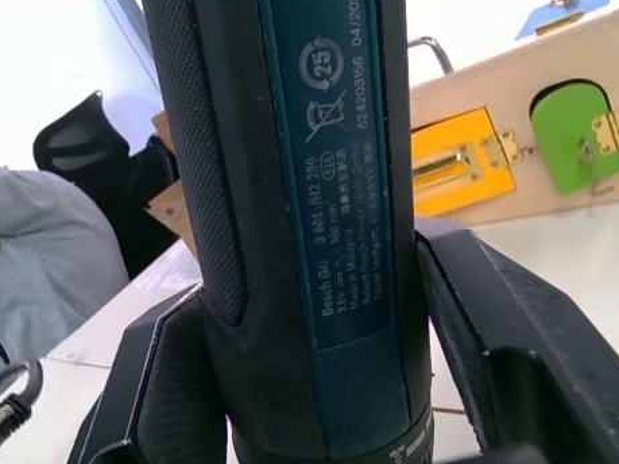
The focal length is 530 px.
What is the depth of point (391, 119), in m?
0.066
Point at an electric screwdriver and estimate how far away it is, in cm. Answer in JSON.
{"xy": [278, 22], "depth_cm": 5.8}
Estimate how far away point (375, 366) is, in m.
0.076
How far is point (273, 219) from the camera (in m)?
0.065
